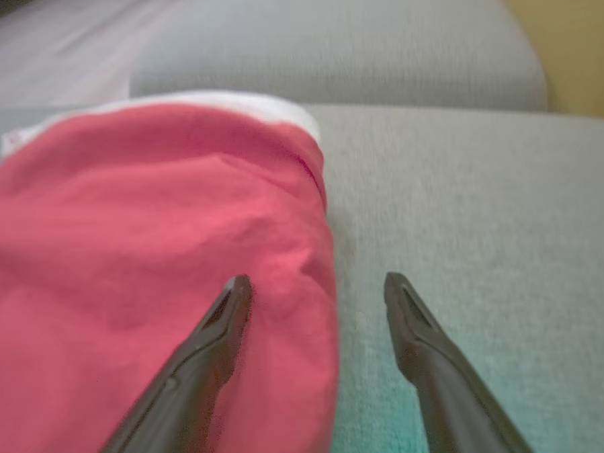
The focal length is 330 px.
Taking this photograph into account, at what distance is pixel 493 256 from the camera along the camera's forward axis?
148mm

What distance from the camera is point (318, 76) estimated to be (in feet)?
1.318

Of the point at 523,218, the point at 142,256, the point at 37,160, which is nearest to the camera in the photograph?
the point at 142,256

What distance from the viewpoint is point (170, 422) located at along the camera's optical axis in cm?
6.1

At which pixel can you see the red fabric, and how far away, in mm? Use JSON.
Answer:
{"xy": [116, 258], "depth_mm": 105}

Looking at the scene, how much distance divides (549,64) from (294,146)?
51.8 cm

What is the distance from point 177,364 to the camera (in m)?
0.072

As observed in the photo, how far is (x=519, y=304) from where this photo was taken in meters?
0.131

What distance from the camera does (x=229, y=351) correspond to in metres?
0.082

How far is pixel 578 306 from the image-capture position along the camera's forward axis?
129mm

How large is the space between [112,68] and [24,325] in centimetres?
153.5

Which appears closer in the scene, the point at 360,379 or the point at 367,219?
the point at 360,379

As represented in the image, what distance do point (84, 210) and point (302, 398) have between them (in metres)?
0.095

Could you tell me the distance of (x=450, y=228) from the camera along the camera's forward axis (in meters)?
0.161

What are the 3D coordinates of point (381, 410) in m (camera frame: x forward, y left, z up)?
(0.106, -0.027, -0.062)

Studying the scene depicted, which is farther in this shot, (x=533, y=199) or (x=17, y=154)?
(x=533, y=199)

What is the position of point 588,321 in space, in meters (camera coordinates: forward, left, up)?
(0.124, -0.115, -0.038)

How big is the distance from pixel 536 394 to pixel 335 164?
150mm
